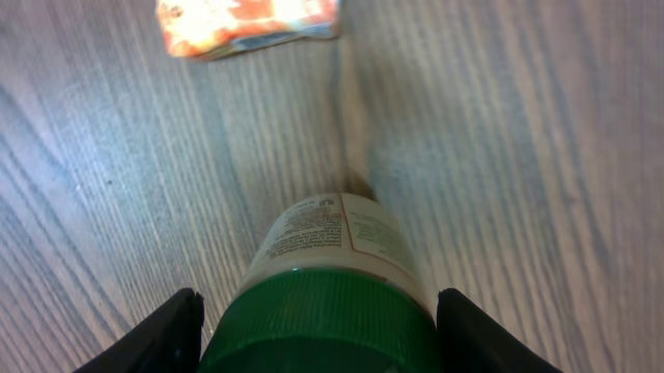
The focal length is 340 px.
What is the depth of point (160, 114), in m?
0.17
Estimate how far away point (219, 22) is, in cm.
13.8
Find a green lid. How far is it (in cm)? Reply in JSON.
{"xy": [322, 320], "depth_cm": 7.3}
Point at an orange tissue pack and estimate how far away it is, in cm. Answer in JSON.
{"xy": [213, 29], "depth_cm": 14.0}
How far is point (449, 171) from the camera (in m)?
0.18
